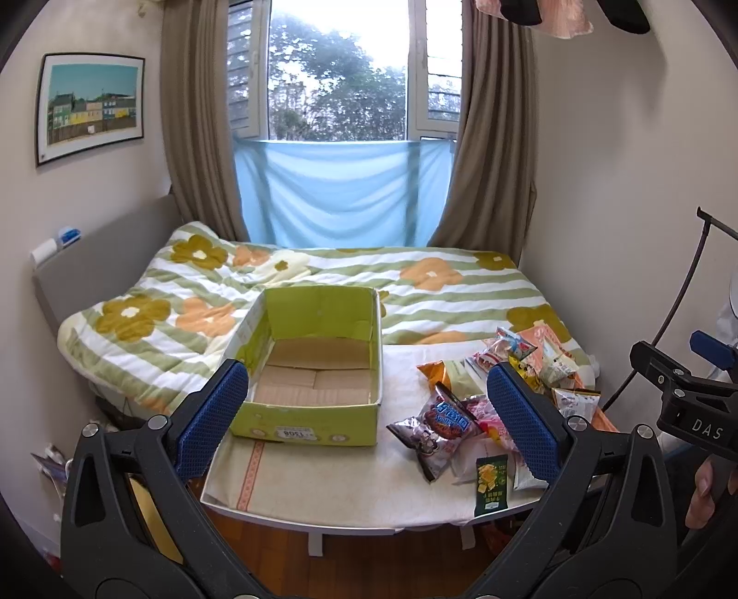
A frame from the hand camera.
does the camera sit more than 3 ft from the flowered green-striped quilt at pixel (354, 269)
yep

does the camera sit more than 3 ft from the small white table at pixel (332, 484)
nope

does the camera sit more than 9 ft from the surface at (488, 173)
nope

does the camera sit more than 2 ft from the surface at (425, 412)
nope

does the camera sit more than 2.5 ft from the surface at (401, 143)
yep

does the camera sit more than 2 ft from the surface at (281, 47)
yep

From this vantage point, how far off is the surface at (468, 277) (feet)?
approx. 4.5 ft

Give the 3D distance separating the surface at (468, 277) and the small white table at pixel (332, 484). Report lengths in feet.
approx. 3.9 ft

